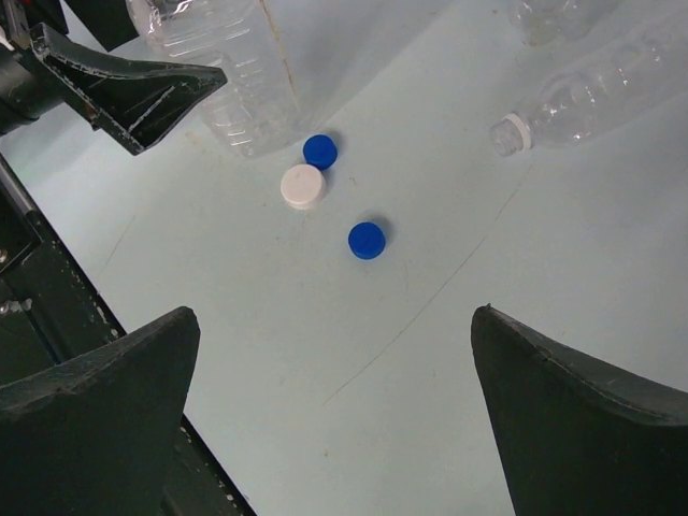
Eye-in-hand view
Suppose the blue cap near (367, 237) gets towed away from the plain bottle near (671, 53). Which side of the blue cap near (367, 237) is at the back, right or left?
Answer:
Right.
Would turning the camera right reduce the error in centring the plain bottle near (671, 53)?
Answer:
Yes.
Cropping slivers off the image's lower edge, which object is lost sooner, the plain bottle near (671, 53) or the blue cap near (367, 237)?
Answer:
The blue cap.
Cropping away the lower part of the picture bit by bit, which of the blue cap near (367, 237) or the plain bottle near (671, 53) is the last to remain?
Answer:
The plain bottle.
